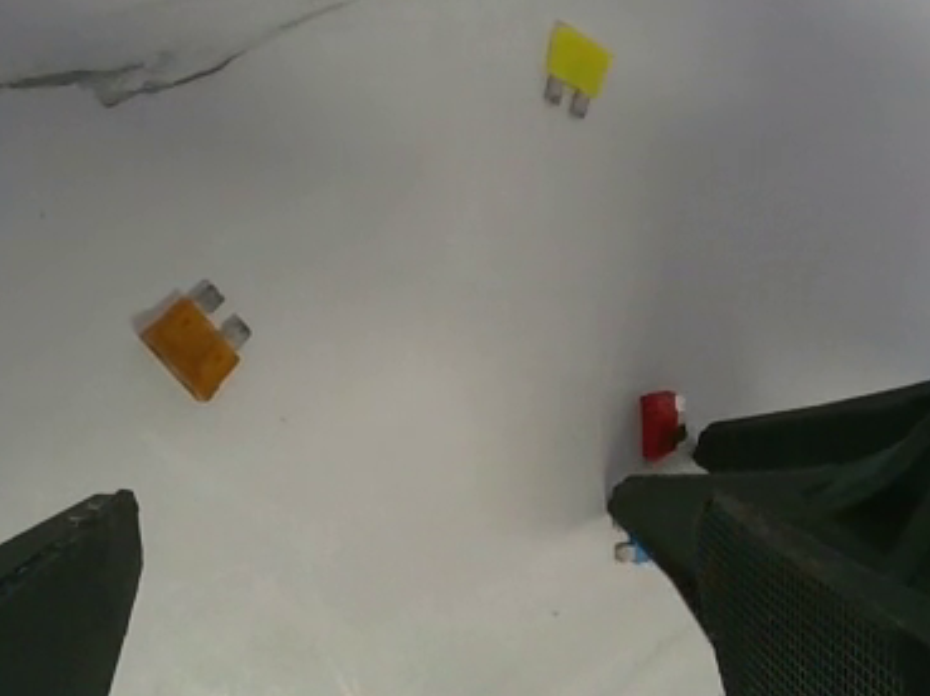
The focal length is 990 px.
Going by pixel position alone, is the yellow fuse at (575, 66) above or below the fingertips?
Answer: Above
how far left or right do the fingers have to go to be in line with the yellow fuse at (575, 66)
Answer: Right: 0.049 metres
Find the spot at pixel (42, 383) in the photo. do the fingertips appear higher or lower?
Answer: Lower
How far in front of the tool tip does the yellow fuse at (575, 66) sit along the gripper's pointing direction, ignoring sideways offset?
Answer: 0.151 metres
